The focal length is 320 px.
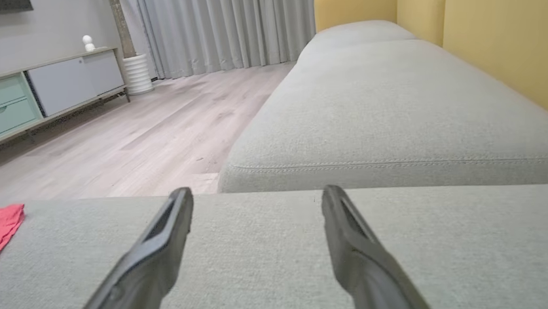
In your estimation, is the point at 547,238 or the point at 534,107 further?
the point at 534,107

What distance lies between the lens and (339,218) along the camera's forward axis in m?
0.092

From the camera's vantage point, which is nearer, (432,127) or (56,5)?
(432,127)

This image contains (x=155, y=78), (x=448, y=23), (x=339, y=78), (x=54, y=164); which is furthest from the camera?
(x=155, y=78)

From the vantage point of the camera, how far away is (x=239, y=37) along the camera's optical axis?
11.680ft

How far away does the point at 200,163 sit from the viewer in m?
1.397

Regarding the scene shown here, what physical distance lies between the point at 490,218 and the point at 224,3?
143.64 inches

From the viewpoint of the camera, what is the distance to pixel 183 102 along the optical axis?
2.551 meters

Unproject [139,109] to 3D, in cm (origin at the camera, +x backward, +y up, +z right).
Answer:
(-257.2, 36.2, -109.2)

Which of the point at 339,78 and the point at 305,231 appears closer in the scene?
the point at 305,231

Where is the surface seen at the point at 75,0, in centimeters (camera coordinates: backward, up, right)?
(-276.3, 136.3, -175.1)

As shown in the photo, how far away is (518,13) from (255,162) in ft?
2.163

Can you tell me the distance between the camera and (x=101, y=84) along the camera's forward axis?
2572 mm

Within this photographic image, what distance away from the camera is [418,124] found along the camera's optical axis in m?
0.511

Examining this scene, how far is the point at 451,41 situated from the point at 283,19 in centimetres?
246.3

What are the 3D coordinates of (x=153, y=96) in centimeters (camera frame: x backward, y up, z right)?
(-295.7, 53.6, -112.2)

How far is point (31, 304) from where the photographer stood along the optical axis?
0.227m

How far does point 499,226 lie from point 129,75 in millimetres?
3296

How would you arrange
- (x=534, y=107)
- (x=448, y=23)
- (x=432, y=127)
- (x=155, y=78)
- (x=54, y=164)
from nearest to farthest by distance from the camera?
(x=432, y=127) < (x=534, y=107) < (x=448, y=23) < (x=54, y=164) < (x=155, y=78)

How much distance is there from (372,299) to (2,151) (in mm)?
2740

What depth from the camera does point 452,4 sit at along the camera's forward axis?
1199 mm

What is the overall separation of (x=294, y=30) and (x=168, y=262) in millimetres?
3601

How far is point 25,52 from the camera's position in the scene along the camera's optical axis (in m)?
2.279
